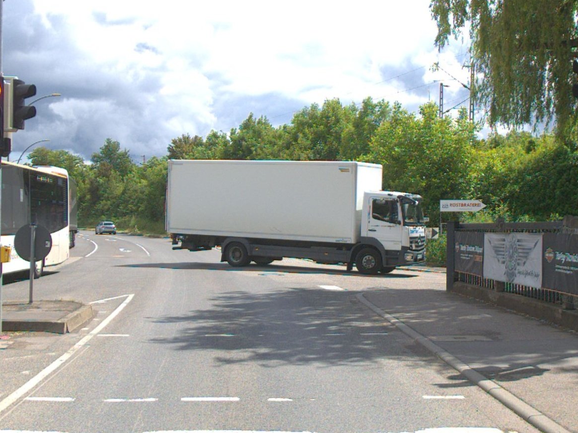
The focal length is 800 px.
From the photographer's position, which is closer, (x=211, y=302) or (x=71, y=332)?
(x=71, y=332)

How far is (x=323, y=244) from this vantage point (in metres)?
27.0

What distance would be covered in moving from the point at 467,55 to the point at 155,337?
13152mm

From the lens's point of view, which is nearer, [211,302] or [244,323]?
[244,323]

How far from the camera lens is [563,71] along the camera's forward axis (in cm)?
1788

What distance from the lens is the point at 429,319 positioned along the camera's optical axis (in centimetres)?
1195

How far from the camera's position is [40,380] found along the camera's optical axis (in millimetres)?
7603

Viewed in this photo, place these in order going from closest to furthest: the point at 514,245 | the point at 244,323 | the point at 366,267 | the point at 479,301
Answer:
the point at 244,323 → the point at 514,245 → the point at 479,301 → the point at 366,267

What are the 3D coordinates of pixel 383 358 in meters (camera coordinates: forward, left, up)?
(8.93, -1.06, -1.50)

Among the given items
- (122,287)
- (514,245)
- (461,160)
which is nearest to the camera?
(514,245)

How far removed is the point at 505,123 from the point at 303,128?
31086mm

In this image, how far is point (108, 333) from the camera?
423 inches

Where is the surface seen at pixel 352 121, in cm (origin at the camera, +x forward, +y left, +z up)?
(4181, -331, 469)

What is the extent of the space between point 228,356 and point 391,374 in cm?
205

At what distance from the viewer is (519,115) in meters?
20.8

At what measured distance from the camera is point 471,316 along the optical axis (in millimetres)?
12163

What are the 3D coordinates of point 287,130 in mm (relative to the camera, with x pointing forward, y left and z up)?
(50912, 125, 5186)

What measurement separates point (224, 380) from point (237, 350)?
1725mm

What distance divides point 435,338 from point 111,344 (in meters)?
4.01

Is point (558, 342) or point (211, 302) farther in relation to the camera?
point (211, 302)

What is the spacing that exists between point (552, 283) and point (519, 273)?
4.49ft

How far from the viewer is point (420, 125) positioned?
37.2 meters

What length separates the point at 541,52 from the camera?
17.1 metres
